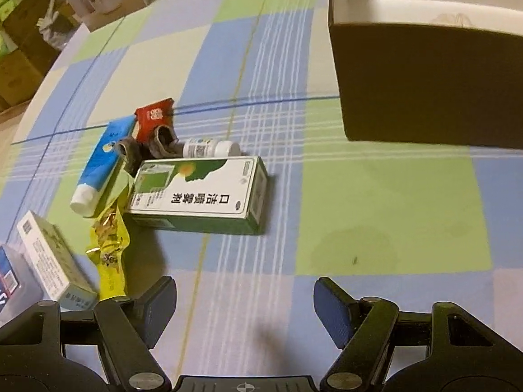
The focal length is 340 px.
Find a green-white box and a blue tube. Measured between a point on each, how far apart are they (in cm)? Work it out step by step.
Green-white box: pixel (206, 195), depth: about 25.8 cm
Blue tube: pixel (99, 168), depth: about 33.7 cm
Offset in the image plane: about 13.0 cm
Depth offset = 33.7 - 25.8 = 7.9 cm
Total distance = sqrt(offset in the image plane^2 + depth offset^2) = sqrt(13.0^2 + 7.9^2) = 15.2 cm
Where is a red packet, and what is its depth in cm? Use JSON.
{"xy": [159, 113], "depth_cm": 34.8}
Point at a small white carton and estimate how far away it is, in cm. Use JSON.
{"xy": [63, 282], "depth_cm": 24.9}
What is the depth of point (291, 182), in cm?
27.8
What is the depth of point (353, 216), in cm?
24.6
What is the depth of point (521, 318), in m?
0.166
